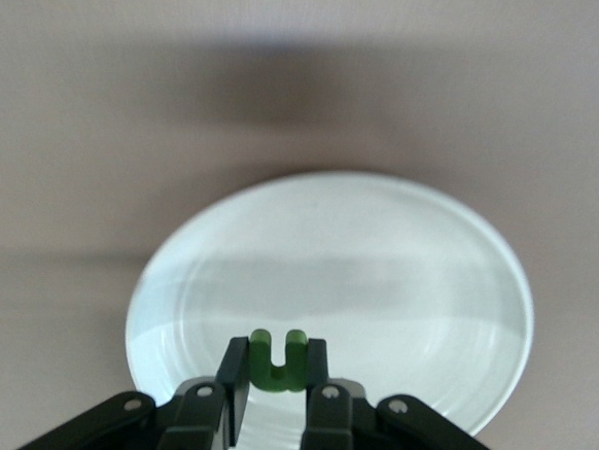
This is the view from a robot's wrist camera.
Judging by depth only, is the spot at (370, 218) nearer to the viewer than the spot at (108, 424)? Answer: No.
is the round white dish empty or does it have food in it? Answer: empty
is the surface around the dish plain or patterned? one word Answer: plain
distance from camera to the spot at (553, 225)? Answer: Around 0.195 m.
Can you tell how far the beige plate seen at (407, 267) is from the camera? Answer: Around 0.199 m.
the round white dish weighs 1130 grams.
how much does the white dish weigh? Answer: the white dish weighs 1130 grams.
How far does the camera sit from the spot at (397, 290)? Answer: Around 0.206 m.
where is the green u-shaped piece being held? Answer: between the gripper's black jaws
